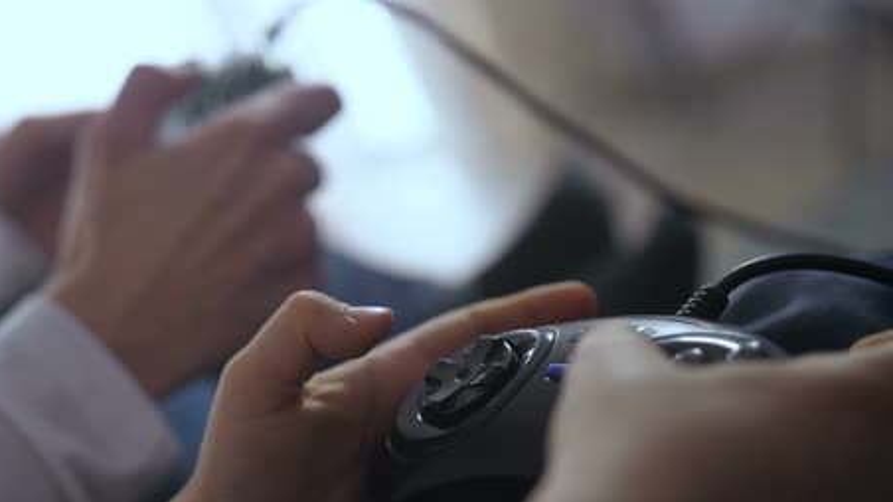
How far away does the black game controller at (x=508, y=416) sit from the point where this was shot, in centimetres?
45.2

